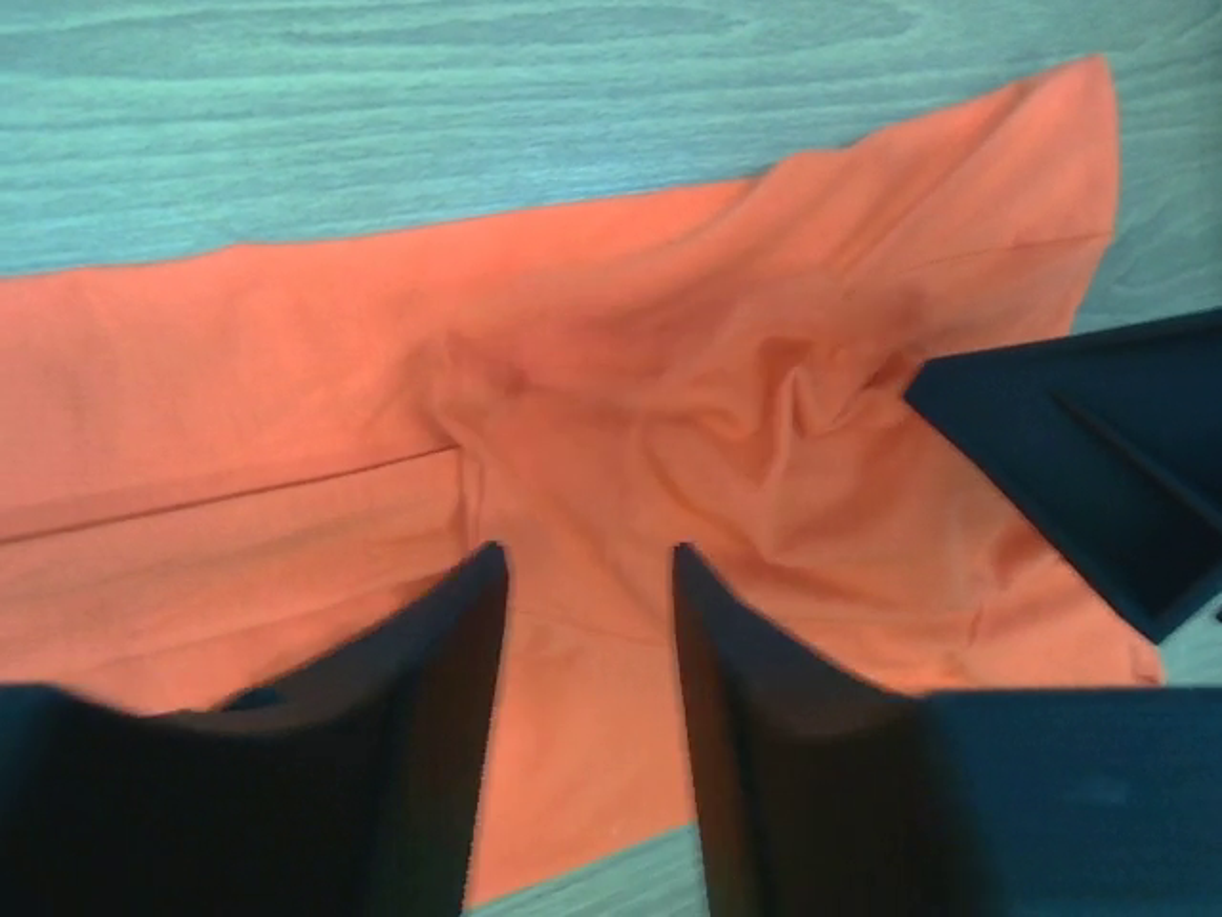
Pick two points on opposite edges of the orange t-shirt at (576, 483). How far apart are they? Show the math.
Actual size ≈ 20.2 cm
Edges: (521, 212), (648, 835)
Size in pixels = √((648 − 521)² + (835 − 212)²) = 636 px
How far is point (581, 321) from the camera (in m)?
0.225
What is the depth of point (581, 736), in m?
0.230
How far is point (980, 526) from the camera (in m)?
0.242
